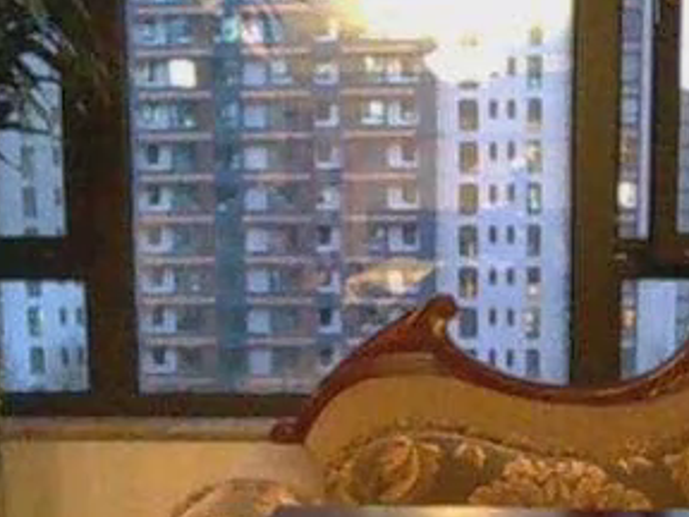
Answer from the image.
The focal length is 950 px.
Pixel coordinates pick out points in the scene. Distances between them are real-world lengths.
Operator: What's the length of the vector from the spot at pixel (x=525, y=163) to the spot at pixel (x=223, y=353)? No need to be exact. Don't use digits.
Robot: Three feet
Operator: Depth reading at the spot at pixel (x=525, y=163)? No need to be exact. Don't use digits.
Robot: Eight feet
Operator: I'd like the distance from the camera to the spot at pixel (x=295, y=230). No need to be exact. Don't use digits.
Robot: Eight feet
